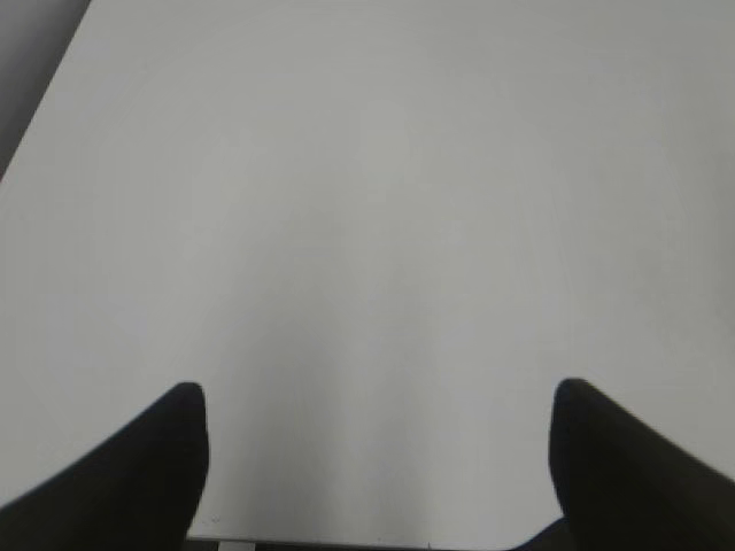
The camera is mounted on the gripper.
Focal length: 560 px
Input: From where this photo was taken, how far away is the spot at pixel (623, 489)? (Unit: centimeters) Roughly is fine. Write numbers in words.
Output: Nine centimetres.
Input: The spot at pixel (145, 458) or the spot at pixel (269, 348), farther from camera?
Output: The spot at pixel (269, 348).
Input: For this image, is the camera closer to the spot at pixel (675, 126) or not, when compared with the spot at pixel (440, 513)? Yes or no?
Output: No.
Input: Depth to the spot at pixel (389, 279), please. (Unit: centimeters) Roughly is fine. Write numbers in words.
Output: Thirty-five centimetres.
